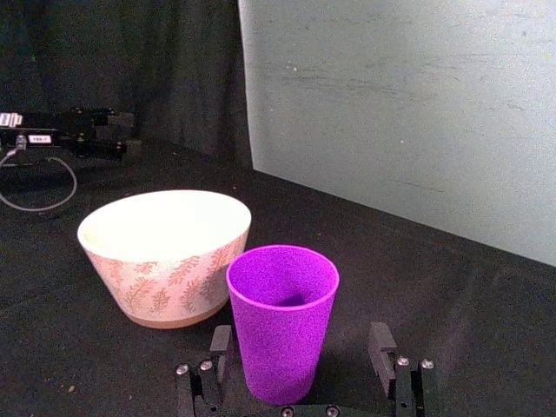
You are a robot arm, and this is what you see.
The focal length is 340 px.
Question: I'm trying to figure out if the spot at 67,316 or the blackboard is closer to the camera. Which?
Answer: No blackboard in view

Question: Where in the image can you see the cup?
Answer: 283,322

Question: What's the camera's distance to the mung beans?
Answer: No mung beans in view

